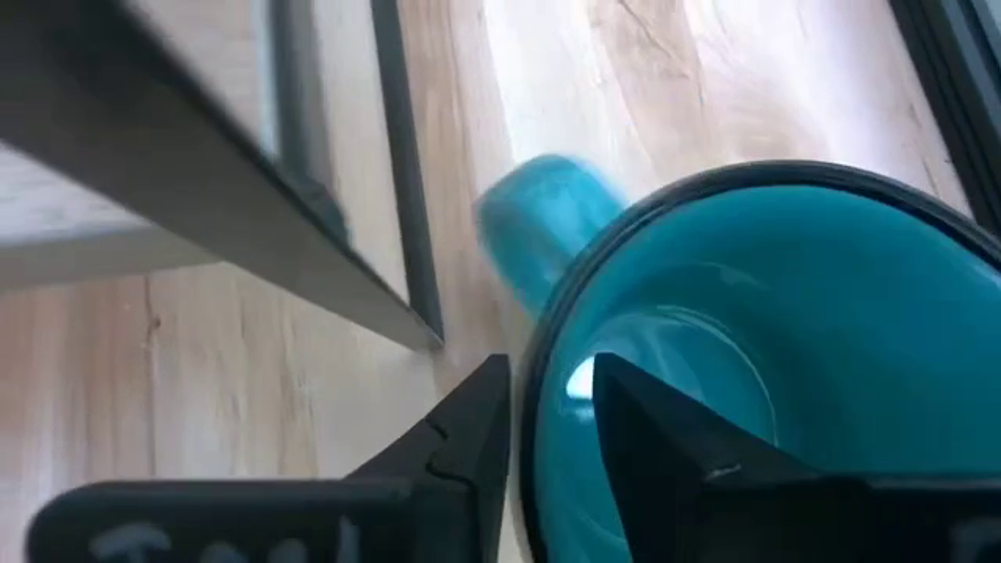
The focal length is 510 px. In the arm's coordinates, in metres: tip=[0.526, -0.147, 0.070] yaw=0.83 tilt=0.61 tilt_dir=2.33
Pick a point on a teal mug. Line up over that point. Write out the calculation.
Teal mug: at (787, 283)
Spot straight below the gripper: (551, 369)
Error right in the image ≈ 0.070 m
Error up in the image ≈ 0.026 m
Image right, in the arm's axes = (cos(yaw), sin(yaw)) = (cos(0.83), sin(0.83)) = (0.675, 0.738)
Image up, in the arm's axes = (-sin(yaw), cos(yaw)) = (-0.738, 0.675)
Move = error right × image right + error up × image up = 0.070 × (0.675, 0.738) + 0.026 × (-0.738, 0.675) = (0.028, 0.069) m
Goal = tip + move = (0.526, -0.147) + (0.028, 0.069) = (0.554, -0.078) m
Distance to move = √(0.028² + 0.069²) = 0.074 m
Lined up before the move (within 0.02 m)? 0.074 ≥ 0.02, so no
